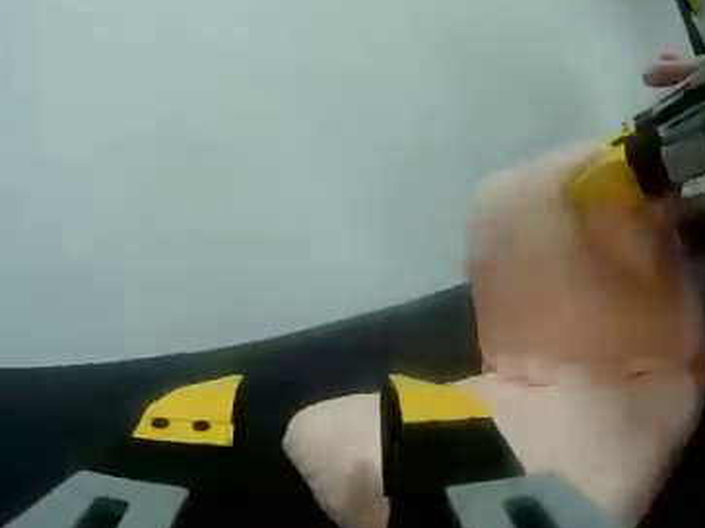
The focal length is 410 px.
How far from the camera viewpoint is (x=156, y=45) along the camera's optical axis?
0.538m

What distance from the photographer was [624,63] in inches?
58.73

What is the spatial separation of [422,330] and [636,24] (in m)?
2.389

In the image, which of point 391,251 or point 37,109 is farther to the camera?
point 391,251

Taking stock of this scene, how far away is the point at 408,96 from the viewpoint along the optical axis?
78.9 cm

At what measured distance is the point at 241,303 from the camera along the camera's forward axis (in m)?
0.619

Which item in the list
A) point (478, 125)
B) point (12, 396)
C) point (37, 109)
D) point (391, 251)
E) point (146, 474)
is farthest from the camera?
point (478, 125)

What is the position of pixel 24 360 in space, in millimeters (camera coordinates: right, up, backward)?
(-468, -165, -448)

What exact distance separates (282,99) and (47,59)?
41.1 centimetres

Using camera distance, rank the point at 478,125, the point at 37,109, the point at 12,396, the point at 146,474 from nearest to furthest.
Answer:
the point at 146,474
the point at 12,396
the point at 37,109
the point at 478,125

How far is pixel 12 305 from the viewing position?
1.446ft

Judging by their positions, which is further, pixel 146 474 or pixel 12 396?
pixel 12 396

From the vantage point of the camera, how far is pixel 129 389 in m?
0.394

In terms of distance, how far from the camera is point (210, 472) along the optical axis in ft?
0.227

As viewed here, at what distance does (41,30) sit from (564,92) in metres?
1.387

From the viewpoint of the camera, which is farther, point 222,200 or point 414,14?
point 414,14

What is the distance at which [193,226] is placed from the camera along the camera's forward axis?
0.581 meters

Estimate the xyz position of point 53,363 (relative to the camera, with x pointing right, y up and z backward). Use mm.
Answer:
(-426, -167, -473)

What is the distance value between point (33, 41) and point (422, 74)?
0.766 metres

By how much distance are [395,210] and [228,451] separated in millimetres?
708

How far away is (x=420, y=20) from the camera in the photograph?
81.9 cm

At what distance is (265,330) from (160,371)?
0.204 metres

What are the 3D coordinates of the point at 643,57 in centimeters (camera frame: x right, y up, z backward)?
(170.8, 107.3, -168.8)
